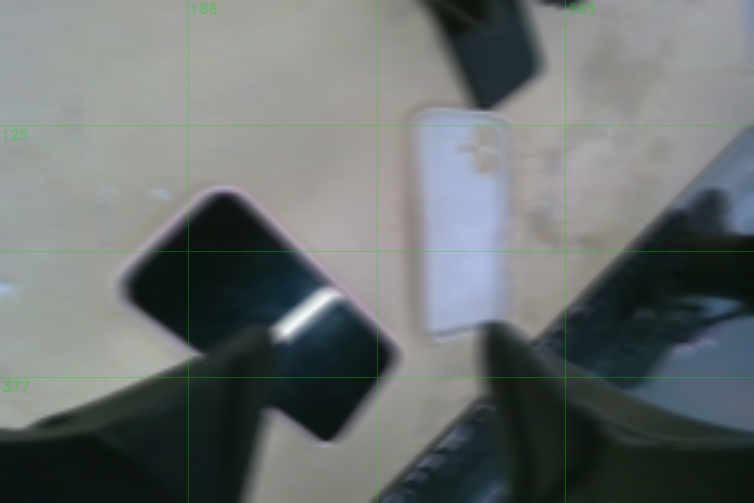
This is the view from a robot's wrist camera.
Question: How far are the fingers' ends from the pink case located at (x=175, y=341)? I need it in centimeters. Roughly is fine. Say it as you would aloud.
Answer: Twelve centimetres.

